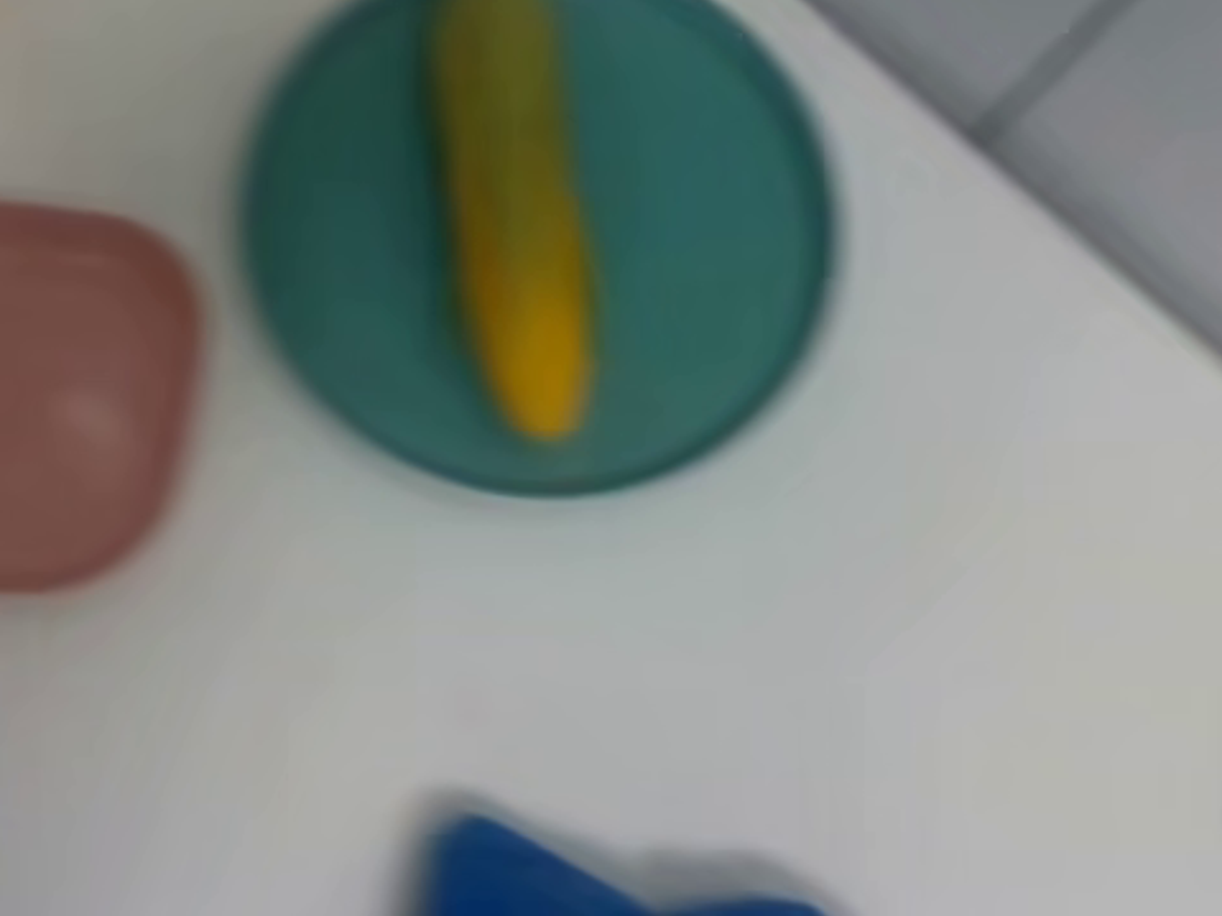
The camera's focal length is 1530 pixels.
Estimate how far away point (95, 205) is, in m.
0.573
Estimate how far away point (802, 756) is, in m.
0.539
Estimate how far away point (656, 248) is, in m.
0.587
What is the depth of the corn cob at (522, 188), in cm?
57.5
